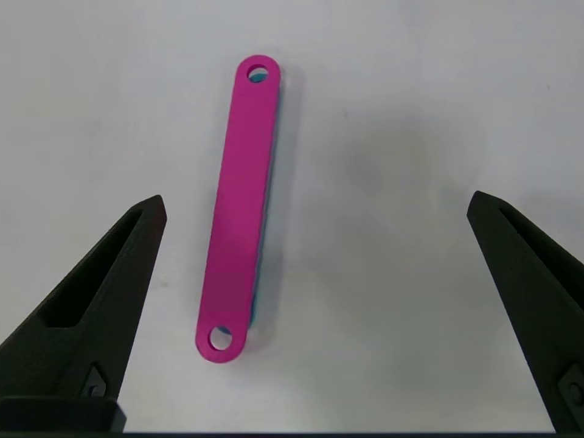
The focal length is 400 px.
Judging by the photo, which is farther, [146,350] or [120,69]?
[120,69]

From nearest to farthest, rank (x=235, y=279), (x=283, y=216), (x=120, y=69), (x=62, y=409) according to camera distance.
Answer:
1. (x=62, y=409)
2. (x=235, y=279)
3. (x=283, y=216)
4. (x=120, y=69)

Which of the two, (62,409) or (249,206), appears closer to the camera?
(62,409)

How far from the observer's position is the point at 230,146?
0.564ft

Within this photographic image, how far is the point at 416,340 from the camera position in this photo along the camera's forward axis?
0.530ft

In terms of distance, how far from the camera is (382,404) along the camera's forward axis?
0.157 m

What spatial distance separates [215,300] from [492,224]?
10.2cm

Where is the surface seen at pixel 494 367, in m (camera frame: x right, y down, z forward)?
(0.080, 0.059, 0.157)

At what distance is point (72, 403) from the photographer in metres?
0.061

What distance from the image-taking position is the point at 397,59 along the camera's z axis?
0.191 m

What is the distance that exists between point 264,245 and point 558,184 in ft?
0.426

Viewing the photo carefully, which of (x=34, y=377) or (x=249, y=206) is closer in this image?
(x=34, y=377)

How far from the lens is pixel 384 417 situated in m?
0.156

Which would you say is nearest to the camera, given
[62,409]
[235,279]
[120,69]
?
[62,409]

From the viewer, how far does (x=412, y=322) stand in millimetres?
163

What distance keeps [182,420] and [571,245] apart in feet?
0.581

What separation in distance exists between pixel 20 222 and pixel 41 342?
5.66 inches

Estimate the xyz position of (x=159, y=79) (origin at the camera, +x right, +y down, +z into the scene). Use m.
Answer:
(-0.067, -0.071, 0.200)

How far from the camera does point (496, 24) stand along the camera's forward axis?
0.191 meters

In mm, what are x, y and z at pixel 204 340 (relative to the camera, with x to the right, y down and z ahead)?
(-34, 48, 154)

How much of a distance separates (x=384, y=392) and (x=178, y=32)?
0.198 m

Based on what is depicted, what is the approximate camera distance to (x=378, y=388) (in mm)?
159

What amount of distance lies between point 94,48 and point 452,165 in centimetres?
19.0
